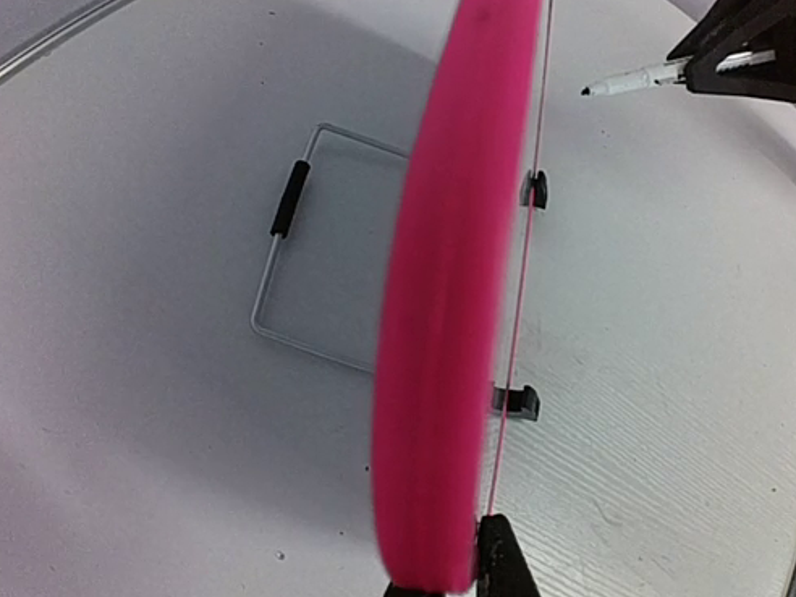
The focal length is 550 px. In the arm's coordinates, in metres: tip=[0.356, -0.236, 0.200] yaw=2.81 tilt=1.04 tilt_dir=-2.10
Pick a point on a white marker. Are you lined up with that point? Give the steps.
White marker: pixel (668, 73)
Spot straight below the gripper: (346, 546)
Error right in the picture ≈ 0.099 m
Error up in the picture ≈ 0.183 m
Picture right, in the arm's axes = (cos(yaw), sin(yaw)) = (cos(2.81), sin(2.81)) = (-0.946, 0.326)
Picture up, in the arm's axes = (-sin(yaw), cos(yaw)) = (-0.326, -0.946)
Move = error right × picture right + error up × picture up = 0.099 × (-0.946, 0.326) + 0.183 × (-0.326, -0.946) = (-0.153, -0.141) m
Target = tip + move = (0.356, -0.236) + (-0.153, -0.141) = (0.203, -0.377) m
Length of the move = √((-0.153)² + (-0.141)²) = 0.208 m
Lined up (within 0.02 m)? 0.208 ≥ 0.02, so no
